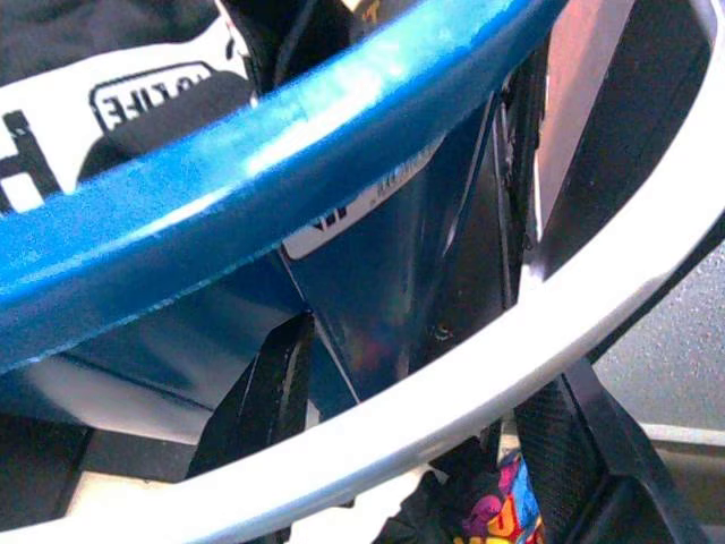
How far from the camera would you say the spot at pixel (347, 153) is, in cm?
6 centimeters

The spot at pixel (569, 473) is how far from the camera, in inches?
3 inches

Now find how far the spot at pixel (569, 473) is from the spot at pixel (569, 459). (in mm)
2 millimeters

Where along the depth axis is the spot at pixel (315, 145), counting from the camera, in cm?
6 centimeters

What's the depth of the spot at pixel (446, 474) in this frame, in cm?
68 centimeters

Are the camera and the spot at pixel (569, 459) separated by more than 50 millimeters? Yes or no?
yes

